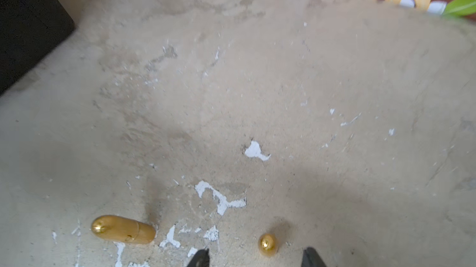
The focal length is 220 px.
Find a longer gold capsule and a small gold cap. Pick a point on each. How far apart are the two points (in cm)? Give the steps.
Longer gold capsule: at (122, 228), depth ≈ 18.2 cm
Small gold cap: at (268, 244), depth ≈ 18.2 cm
Gap in the image plane ≈ 12.4 cm
Depth gap = 18.2 - 18.2 = 0.0 cm
Total distance = √(gap in the image plane² + depth gap²) = √(12.4² + 0.0²) = 12.4 cm
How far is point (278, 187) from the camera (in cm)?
24.1
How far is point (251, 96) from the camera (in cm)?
30.1
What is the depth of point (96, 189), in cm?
25.9
